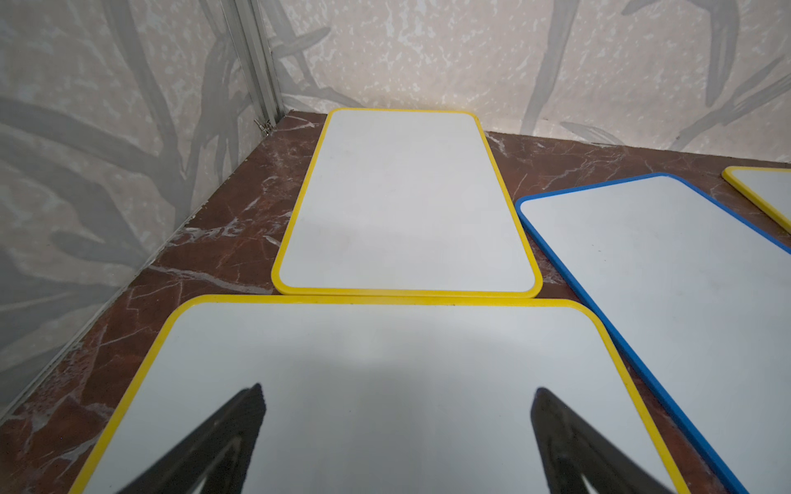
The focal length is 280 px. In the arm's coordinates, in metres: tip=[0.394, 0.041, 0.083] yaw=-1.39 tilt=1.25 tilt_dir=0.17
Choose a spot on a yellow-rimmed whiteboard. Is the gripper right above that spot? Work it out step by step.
Yellow-rimmed whiteboard: pixel (399, 385)
Going straight down, the gripper lands at: (391, 449)
Gap right in the picture ≈ 0.004 m
Gap up in the picture ≈ 0.030 m
Picture right, in the arm's axes = (cos(yaw), sin(yaw)) = (cos(-1.39), sin(-1.39)) = (0.180, -0.984)
Picture up, in the arm's axes = (-sin(yaw), cos(yaw)) = (0.984, 0.180)
Move = gap right × picture right + gap up × picture up = 0.004 × (0.180, -0.984) + 0.030 × (0.984, 0.180) = (0.030, 0.001) m
New position = tip + move = (0.394, 0.041) + (0.030, 0.001) = (0.424, 0.042) m
Length of the move = √(0.030² + 0.001²) = 0.030 m
Lined up (within 0.02 m)? 0.030 ≥ 0.02, so no
